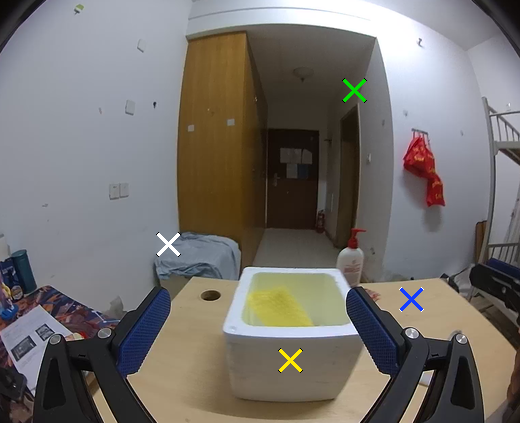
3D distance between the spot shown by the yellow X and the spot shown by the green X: 2.89 m
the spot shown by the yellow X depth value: 0.20 m
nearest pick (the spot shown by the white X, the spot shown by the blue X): the spot shown by the blue X
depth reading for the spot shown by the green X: 2.17 m
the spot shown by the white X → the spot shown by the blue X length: 1.68 m
